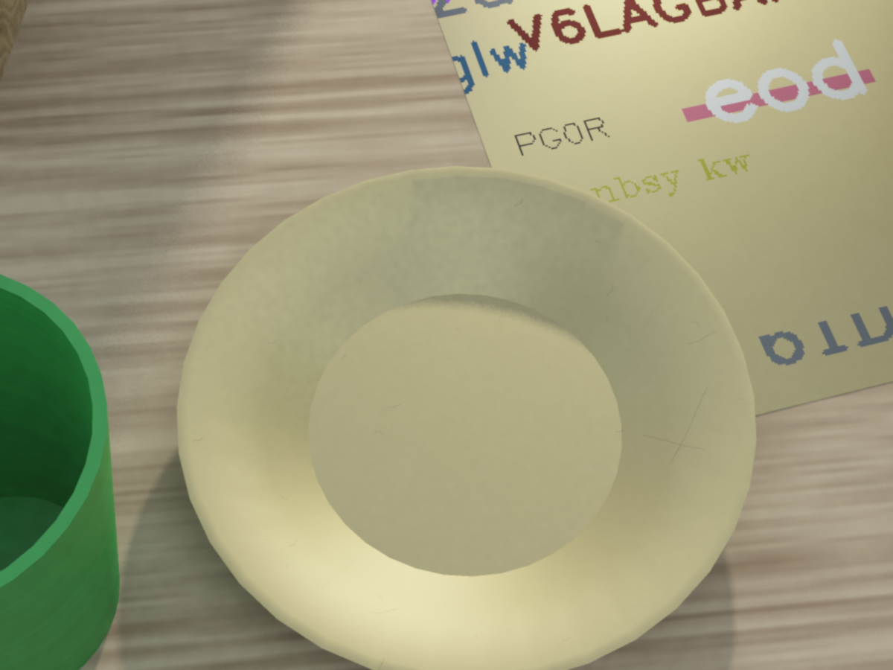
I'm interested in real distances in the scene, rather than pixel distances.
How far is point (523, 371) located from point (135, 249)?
0.122 m

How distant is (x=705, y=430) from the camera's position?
416 mm

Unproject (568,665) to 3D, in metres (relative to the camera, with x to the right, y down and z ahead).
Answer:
(0.030, 0.081, 0.377)

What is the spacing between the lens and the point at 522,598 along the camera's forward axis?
0.397 metres

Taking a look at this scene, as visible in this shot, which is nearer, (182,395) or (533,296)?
(182,395)

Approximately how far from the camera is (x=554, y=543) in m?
0.410

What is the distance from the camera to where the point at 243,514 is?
39.9 cm

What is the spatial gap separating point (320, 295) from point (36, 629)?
0.446ft

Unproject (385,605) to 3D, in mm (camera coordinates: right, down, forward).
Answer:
(-16, 69, 392)

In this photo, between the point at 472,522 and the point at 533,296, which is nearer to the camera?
the point at 472,522

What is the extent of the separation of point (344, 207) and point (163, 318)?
6.2 centimetres

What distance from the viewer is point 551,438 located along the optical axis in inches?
16.76

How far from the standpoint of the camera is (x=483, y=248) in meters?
0.449

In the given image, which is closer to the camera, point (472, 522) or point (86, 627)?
point (86, 627)

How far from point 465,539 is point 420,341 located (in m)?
0.062

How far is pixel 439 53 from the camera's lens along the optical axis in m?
0.498

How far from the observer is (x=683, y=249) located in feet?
1.518
